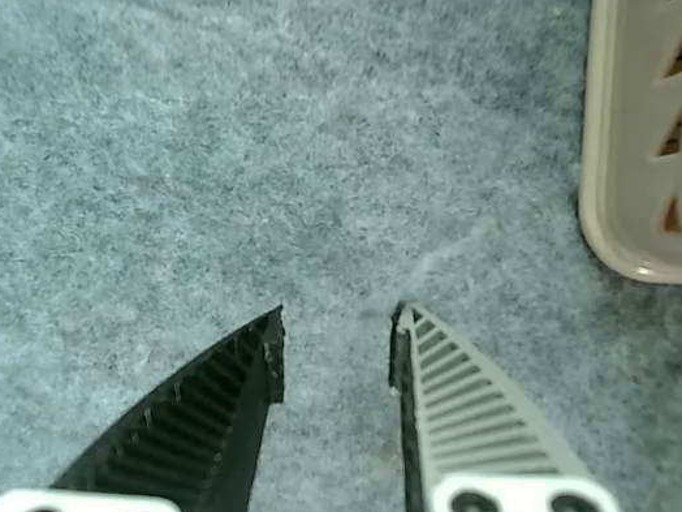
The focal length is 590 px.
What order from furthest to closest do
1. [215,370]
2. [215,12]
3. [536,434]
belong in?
[215,12] → [215,370] → [536,434]

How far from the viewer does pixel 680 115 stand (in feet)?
0.374

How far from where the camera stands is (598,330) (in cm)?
15.0

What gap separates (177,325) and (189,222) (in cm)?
2.6

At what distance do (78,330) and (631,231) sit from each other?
13.5 cm

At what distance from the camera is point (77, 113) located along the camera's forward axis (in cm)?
14.8

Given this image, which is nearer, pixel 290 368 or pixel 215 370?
pixel 215 370

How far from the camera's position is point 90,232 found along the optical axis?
0.149 metres

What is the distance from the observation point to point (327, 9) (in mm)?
146

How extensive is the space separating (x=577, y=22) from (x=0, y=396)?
0.174 meters

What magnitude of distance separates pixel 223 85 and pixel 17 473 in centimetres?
11.3

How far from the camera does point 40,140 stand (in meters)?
0.148

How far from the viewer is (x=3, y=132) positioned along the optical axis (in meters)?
0.148

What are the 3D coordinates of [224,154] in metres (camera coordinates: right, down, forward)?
(-0.030, -0.026, 0.148)

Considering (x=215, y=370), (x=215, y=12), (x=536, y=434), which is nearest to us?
(x=536, y=434)

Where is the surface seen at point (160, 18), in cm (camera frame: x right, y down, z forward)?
(-4.6, -6.0, 14.7)

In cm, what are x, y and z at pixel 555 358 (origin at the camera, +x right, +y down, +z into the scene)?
(5.3, 2.5, 15.0)

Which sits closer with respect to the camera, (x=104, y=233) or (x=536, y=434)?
(x=536, y=434)

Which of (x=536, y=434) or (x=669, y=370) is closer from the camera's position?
(x=536, y=434)

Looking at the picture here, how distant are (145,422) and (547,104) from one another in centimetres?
11.8

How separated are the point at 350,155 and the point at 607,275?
0.230 ft

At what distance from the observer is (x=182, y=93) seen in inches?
5.80

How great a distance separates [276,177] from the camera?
148 mm
